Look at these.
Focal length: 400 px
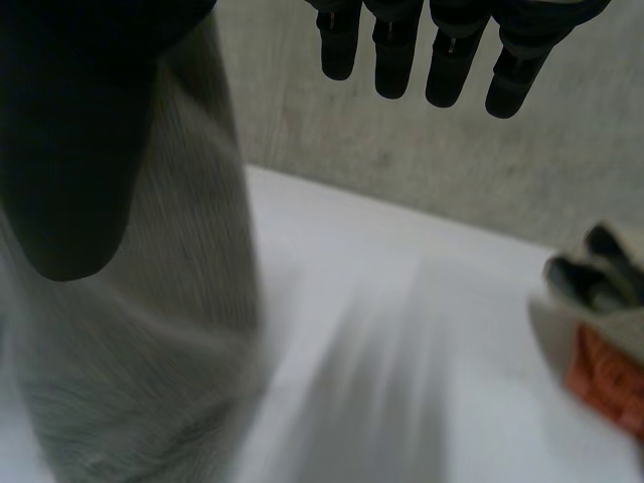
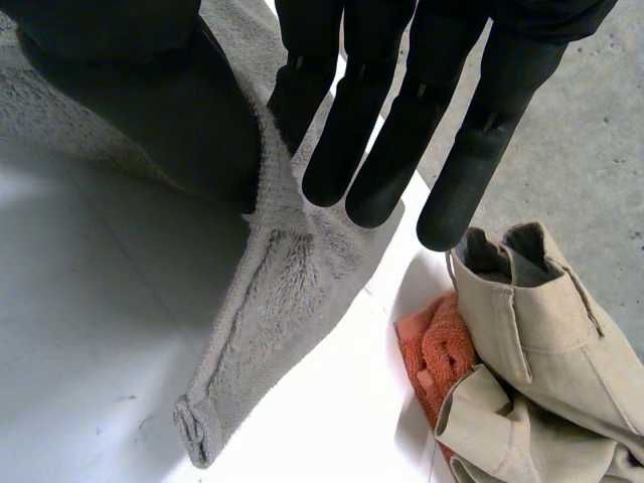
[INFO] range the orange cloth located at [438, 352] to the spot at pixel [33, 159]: 25.4 centimeters.
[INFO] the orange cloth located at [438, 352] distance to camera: 27.5 centimeters.
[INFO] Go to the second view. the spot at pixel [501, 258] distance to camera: 31.6 centimeters.
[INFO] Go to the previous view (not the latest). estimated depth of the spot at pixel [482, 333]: 36.7 centimeters.
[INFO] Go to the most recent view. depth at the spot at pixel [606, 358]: 21.2 centimeters.
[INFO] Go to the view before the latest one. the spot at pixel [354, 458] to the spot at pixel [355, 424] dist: 2.4 centimeters.
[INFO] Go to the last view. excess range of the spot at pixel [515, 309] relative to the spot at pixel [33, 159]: 5.8 centimeters.
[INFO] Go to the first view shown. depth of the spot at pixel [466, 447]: 24.7 centimeters.
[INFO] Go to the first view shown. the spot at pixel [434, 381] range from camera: 29.7 centimeters.
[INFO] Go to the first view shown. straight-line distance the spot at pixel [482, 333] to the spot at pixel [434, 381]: 9.8 centimeters.
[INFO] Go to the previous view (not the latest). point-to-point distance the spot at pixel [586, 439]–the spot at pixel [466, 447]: 9.5 centimeters.
